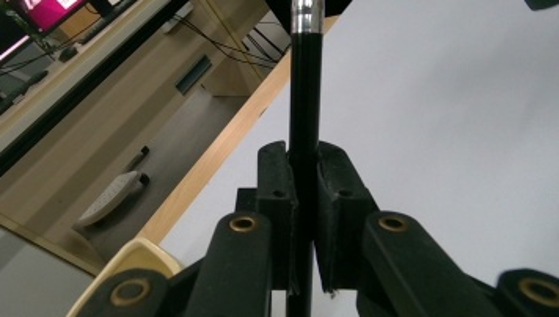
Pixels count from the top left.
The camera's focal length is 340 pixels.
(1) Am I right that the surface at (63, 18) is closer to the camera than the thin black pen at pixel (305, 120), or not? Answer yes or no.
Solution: no
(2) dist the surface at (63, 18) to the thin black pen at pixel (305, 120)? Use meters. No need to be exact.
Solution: 1.8
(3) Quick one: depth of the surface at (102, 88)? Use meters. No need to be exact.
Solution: 1.3
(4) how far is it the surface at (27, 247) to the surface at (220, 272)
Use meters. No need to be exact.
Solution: 1.4
